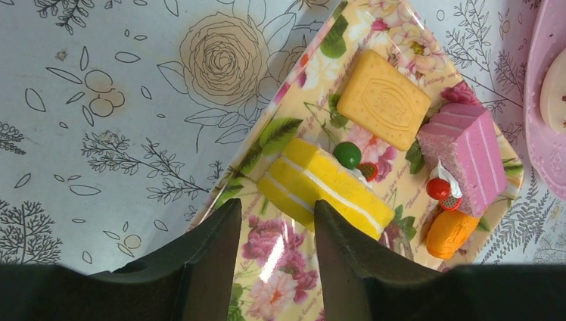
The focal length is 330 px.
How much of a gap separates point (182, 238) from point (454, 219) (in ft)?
0.63

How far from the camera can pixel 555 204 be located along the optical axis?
0.32 meters

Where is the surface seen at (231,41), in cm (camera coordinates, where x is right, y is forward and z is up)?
(-2.3, 14.2, 5.2)

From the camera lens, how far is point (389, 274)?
6.7 centimetres

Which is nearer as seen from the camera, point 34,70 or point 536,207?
point 34,70

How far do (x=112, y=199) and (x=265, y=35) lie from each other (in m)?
0.10

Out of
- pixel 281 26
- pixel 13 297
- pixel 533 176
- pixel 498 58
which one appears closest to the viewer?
pixel 13 297

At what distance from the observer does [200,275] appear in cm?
7.7

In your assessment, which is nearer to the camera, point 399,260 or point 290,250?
point 399,260

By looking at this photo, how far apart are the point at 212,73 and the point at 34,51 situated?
6.4 centimetres

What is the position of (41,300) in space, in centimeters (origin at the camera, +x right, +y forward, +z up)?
(-2.4, 3.2, -1.4)

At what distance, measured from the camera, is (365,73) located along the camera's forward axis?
0.530ft

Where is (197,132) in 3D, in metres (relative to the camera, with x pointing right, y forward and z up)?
(-0.039, 0.147, 0.013)

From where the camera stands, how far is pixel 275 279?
184mm

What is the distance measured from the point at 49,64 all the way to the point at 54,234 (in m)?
0.07

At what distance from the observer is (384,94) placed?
17.1 centimetres

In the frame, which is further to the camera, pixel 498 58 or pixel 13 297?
pixel 498 58

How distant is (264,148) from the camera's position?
160 millimetres

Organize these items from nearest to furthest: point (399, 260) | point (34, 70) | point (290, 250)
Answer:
point (399, 260)
point (34, 70)
point (290, 250)

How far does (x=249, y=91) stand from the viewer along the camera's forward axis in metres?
0.15

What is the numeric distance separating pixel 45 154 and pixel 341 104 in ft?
0.43

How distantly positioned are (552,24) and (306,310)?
25.7cm

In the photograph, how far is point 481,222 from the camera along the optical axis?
0.822ft
